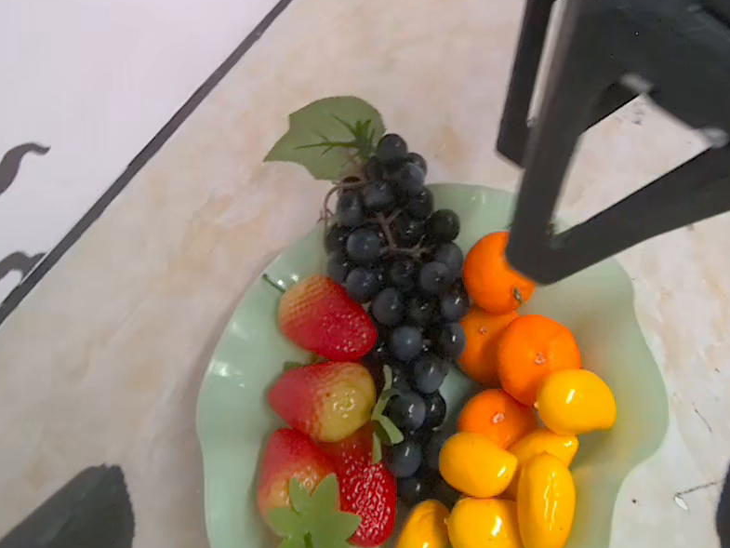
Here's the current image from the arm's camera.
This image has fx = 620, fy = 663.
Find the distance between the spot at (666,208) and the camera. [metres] It's about 0.149 metres away.
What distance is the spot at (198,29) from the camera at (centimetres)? It's roughly 66.3 centimetres from the lens.
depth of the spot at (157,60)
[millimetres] 628 millimetres or so.
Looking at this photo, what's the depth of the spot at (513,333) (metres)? 0.327 metres or so.
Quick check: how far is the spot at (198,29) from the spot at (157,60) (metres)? Somewhere around 0.065 metres.
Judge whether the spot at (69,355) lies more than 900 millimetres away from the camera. No.
